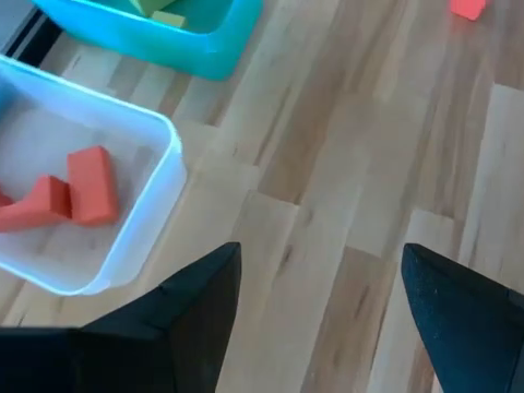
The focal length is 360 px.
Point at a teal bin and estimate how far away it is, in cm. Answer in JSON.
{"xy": [200, 48], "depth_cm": 27.5}
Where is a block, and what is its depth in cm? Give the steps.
Location: (91, 173)
Opposite edges: (88, 148), (96, 225)
Size in the image = √((96 - 88)² + (225 - 148)²) = 77 px
Real size ≈ 6.2 cm
Distance = focal length · real size / size in the image = 360 · 6.2 / 77 = 29.0 cm
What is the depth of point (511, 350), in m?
0.063
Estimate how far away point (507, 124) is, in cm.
31.1
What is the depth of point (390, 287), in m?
0.266
